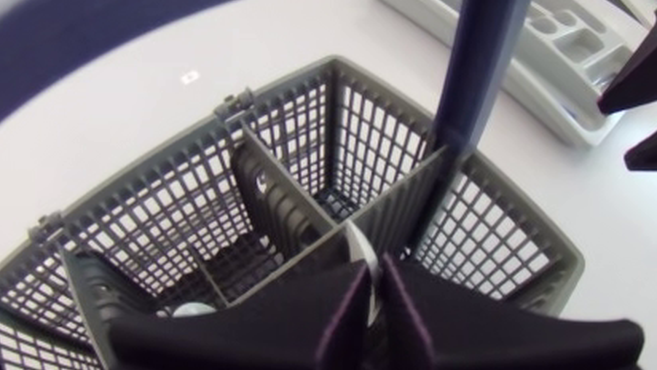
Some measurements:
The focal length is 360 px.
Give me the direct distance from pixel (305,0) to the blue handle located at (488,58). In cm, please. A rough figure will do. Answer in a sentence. It's about 39 cm.
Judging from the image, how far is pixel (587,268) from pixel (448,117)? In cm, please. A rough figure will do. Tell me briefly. Best guess: 20 cm.
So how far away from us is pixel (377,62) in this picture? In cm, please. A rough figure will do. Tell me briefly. Somewhere near 35 cm.
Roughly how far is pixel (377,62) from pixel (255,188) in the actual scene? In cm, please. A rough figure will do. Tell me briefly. Roughly 24 cm in a straight line.
